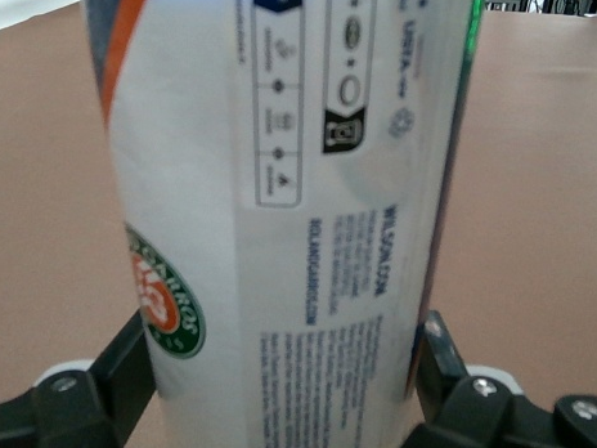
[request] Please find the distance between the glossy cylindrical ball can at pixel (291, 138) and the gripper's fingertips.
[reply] 0.11 m
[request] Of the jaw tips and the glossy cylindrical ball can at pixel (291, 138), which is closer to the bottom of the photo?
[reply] the jaw tips
